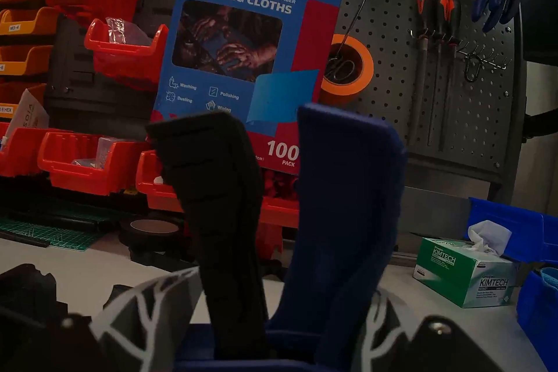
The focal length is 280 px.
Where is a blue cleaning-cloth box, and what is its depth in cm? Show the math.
Pixel: (246, 44)
Edge pixels: (171, 16), (328, 54)
Size in the image = √((328 - 171)² + (54 - 16)²) = 162 px
Actual size ≈ 17.8 cm
Distance from the camera = focal length × actual size / size in the image = 280 × 17.8 / 162 = 30.8 cm
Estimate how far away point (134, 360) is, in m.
0.069
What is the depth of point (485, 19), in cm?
47.8
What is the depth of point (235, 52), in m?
0.298
